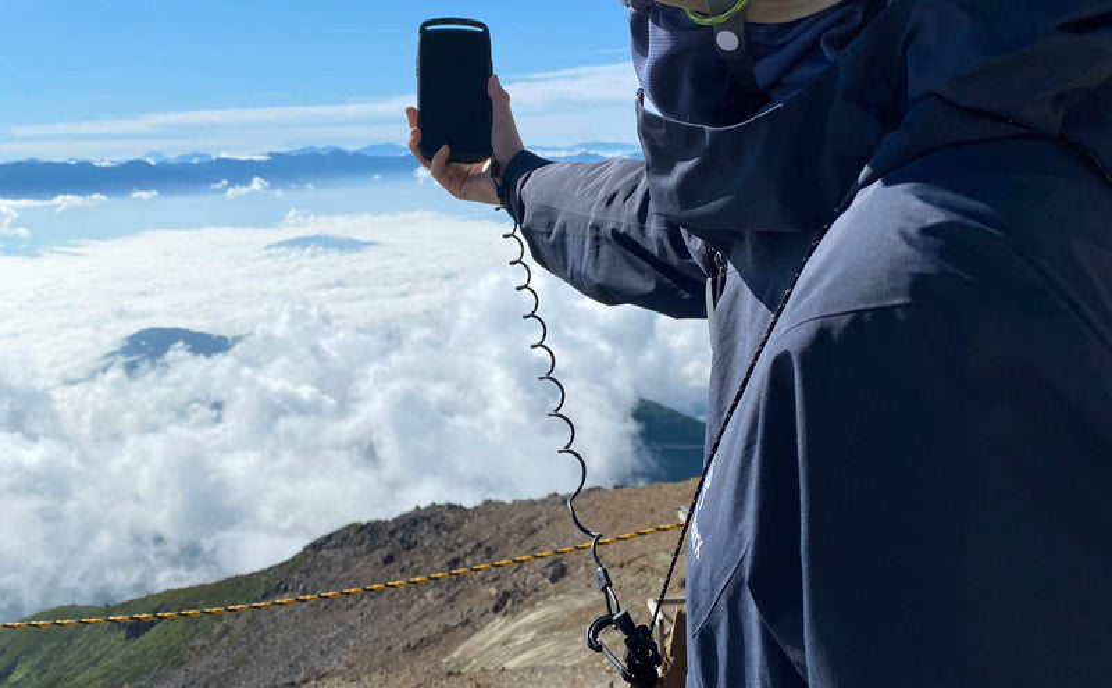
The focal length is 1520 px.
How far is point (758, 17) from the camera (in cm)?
118.6
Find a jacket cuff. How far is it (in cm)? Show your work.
Position in the image: (517, 181)
Opposite edges: (508, 211), (527, 150)
Span in pixels = √((527 − 508)² + (211 − 150)²) = 64 px
True span ≈ 7.7 cm
Distance = focal length × true span / span in pixels = 1520 × 7.7 / 64 = 182.9 cm
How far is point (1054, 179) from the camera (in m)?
1.086
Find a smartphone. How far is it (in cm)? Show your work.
Position in the image: (455, 88)
Opposite edges: (452, 18), (458, 161)
Span in pixels = √((458 − 452)² + (161 − 18)²) = 143 px
True span ≈ 16.8 cm
Distance = focal length × true span / span in pixels = 1520 × 16.8 / 143 = 178.6 cm
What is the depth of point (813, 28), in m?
1.177
